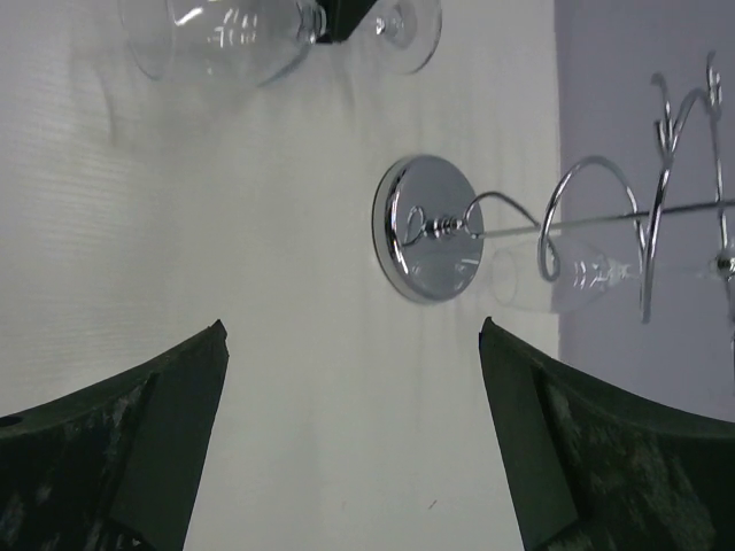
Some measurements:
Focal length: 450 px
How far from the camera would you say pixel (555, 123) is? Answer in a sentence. Along the camera's viewing axis, pixel (555, 123) is 65.4 centimetres out.
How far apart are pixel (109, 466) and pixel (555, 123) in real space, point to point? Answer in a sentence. The direct distance between pixel (109, 466) and pixel (555, 123) works out to 70.4 centimetres.
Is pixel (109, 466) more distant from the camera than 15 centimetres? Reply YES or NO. NO
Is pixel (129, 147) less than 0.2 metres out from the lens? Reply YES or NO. NO
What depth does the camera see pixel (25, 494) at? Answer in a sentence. Relative to the camera, pixel (25, 494) sits at a depth of 6.3 centimetres.
